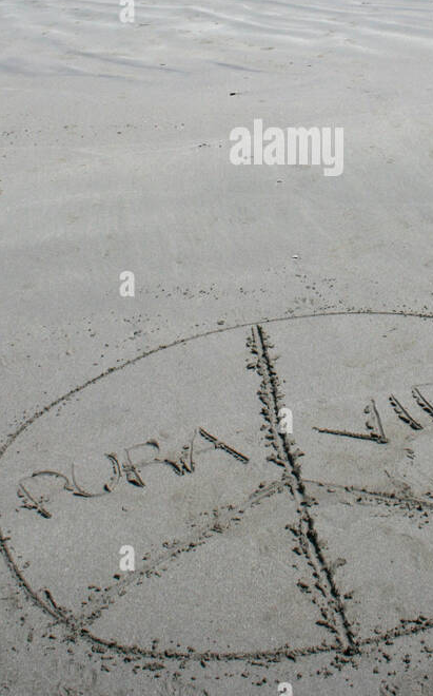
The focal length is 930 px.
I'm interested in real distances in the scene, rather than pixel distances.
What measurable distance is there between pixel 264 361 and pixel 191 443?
516 millimetres

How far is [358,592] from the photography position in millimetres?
2642

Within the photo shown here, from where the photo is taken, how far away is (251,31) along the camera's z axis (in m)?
7.50

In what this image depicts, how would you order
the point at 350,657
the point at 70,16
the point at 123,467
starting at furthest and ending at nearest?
the point at 70,16 > the point at 123,467 > the point at 350,657

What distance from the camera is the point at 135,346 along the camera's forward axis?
3752 mm

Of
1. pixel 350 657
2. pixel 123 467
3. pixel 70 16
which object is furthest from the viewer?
pixel 70 16

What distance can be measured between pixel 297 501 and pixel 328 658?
578mm

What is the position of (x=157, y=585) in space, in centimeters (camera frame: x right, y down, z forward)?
(-16, 64, 274)

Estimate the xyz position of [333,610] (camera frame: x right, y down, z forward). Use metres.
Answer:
(0.31, 0.68, 2.60)

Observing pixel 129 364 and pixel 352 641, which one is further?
pixel 129 364

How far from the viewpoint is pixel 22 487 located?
313 cm

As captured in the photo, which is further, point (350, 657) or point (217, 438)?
point (217, 438)

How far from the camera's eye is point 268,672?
2469mm

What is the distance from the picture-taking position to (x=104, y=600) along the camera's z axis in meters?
2.71

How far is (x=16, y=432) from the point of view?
132 inches

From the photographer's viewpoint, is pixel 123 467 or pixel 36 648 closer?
pixel 36 648

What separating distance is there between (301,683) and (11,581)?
880 mm

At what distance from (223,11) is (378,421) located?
601cm

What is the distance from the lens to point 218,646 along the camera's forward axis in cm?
255

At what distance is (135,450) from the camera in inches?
128

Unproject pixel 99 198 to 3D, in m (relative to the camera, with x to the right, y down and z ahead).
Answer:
(-0.61, -0.77, 4.86)

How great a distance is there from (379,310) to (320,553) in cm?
133

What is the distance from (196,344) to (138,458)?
2.17 feet
